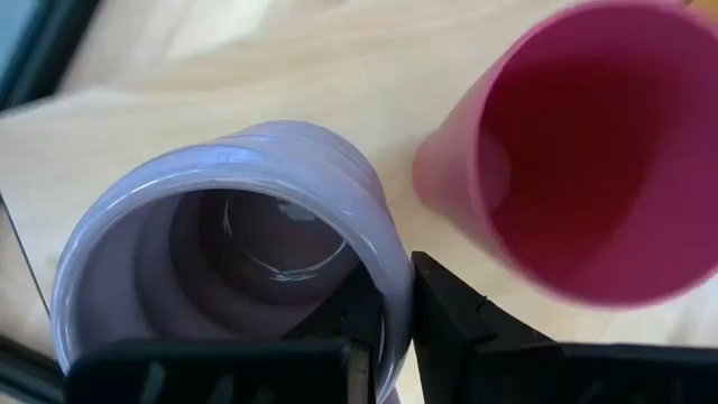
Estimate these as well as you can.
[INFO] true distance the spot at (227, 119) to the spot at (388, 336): 166 millimetres
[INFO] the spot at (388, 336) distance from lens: 80 millimetres
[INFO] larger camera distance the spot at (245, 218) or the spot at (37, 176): the spot at (37, 176)
